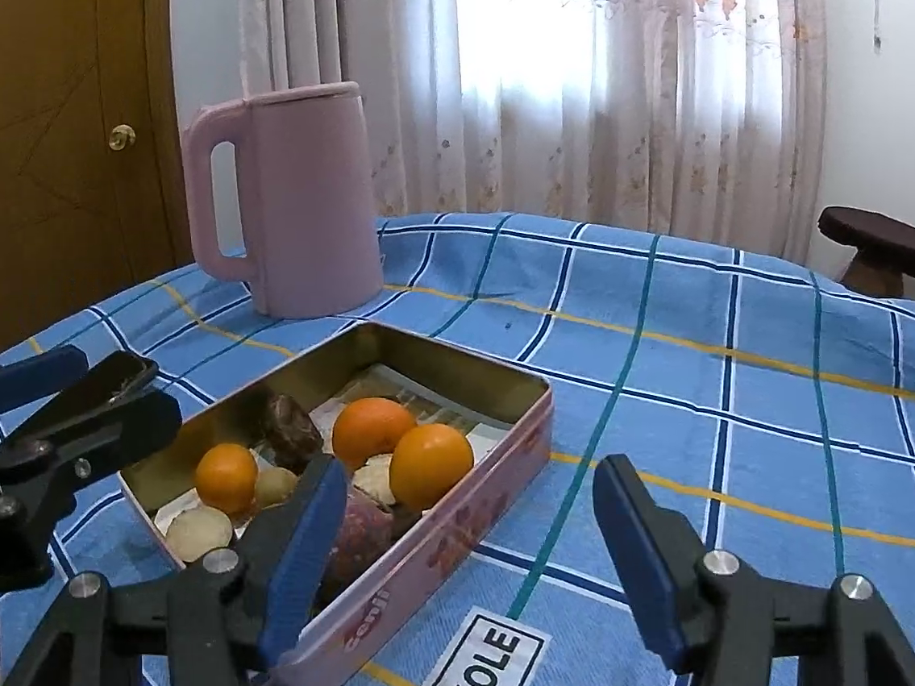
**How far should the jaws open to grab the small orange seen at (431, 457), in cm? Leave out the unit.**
3.9

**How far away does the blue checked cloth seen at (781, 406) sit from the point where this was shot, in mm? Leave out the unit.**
294

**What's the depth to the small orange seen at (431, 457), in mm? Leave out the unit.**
202

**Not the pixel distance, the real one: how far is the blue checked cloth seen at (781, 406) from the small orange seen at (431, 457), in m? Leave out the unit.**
0.252

